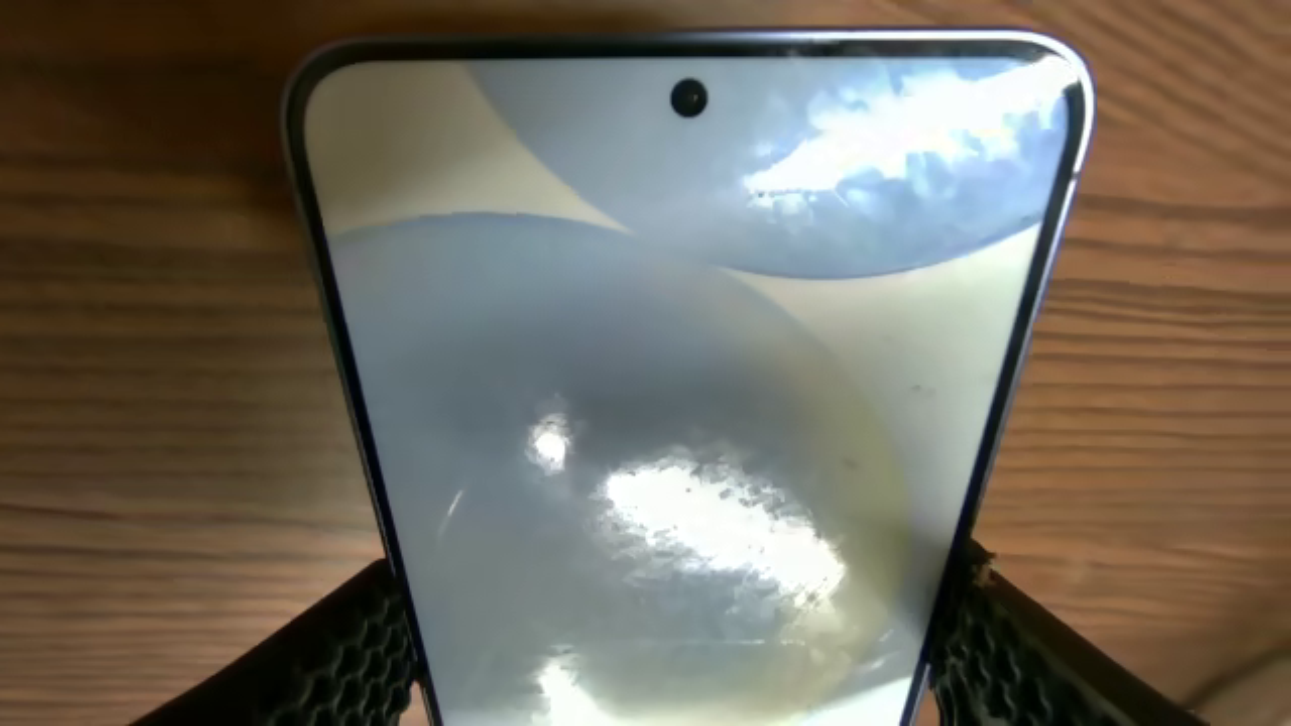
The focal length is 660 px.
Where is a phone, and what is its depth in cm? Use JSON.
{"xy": [688, 240], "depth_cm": 6.6}
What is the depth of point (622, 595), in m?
0.087
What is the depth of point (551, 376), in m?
0.072
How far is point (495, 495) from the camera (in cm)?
7.9
